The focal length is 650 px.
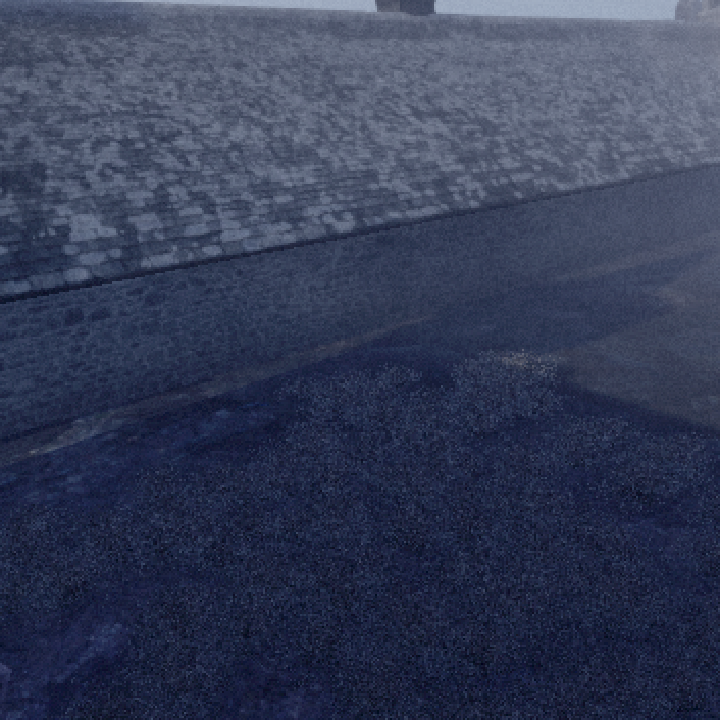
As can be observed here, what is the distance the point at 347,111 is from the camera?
1918 cm

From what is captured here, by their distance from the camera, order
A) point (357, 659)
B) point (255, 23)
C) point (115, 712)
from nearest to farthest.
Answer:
point (115, 712)
point (357, 659)
point (255, 23)

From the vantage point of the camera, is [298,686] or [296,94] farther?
[296,94]

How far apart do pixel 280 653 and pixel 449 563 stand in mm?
2337

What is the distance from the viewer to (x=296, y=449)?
11.3 meters

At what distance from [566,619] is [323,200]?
1189 centimetres

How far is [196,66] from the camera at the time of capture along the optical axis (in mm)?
17474

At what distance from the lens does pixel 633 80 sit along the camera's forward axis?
28.7 m

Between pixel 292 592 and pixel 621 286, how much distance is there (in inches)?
664

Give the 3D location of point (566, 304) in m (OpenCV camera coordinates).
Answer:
(5.95, -1.68, 19.71)

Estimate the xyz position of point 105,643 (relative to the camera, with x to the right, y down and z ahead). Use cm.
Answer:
(-304, 333, 767)

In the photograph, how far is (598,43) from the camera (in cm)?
2963

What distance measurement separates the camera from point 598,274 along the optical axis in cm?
2287

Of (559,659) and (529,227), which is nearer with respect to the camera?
(559,659)

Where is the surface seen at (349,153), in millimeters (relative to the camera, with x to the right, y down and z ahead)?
(-339, -5845, 18133)

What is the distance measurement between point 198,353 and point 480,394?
638cm

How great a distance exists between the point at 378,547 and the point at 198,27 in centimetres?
1652

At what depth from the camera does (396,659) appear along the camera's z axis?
6934mm

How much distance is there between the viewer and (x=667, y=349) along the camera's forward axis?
1608 centimetres

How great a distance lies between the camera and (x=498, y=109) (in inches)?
905

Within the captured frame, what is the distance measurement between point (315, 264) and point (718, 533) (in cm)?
1029

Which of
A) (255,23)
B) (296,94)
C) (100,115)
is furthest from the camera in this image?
(255,23)
